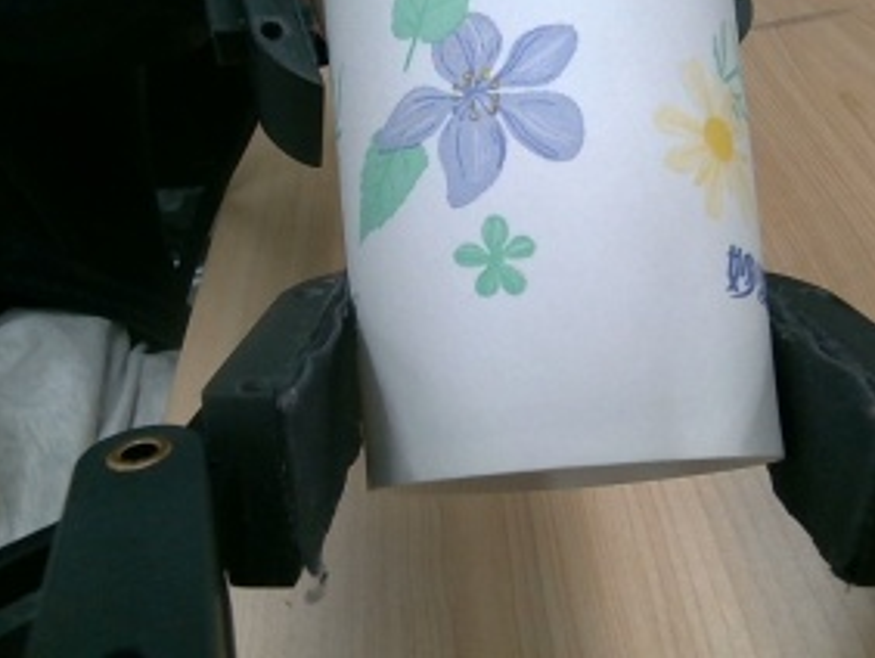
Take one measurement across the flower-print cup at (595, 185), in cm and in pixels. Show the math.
Physical span ≈ 5.1 cm
Opposite edges: (345, 211), (752, 169)
Apparent span = √((752 - 345)² + (211 - 169)²) = 409 px
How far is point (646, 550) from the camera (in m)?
0.210
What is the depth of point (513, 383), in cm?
7.2
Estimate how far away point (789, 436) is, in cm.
8.3
